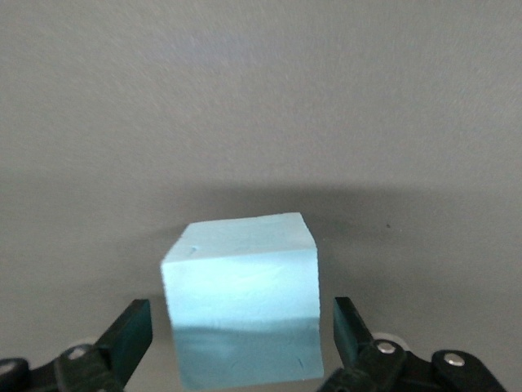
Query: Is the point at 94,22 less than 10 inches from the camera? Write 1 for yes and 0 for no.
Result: 1
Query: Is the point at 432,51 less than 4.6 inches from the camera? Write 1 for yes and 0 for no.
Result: 0
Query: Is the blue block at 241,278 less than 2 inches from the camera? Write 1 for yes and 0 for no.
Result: 0
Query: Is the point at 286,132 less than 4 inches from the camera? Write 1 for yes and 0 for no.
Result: 0
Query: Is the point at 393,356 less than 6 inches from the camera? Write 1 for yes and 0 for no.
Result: 1
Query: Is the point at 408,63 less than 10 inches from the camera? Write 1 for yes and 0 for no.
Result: 1
